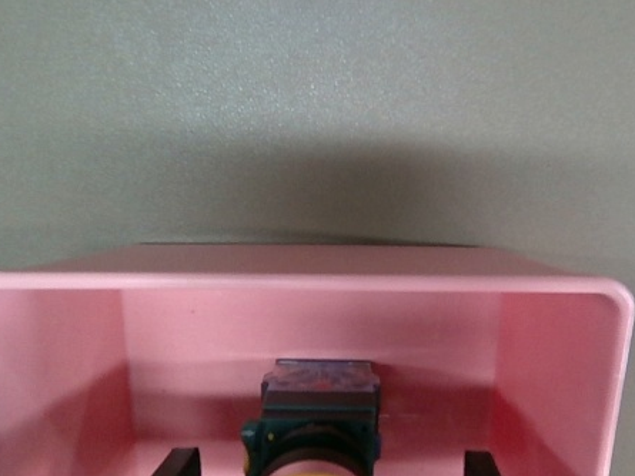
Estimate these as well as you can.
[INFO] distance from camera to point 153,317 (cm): 19
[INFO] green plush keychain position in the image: Not visible
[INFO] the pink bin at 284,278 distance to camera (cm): 11
